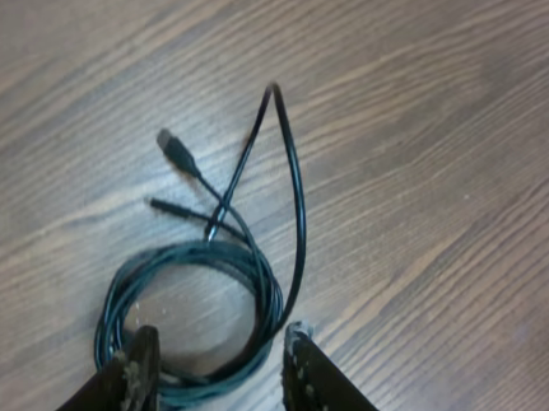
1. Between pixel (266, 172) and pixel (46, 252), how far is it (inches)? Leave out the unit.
7.0
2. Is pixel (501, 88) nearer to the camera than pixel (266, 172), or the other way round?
pixel (266, 172)
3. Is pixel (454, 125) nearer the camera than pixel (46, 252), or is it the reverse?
pixel (46, 252)
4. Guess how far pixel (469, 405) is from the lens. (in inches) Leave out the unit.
13.6
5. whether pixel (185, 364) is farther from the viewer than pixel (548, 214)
no
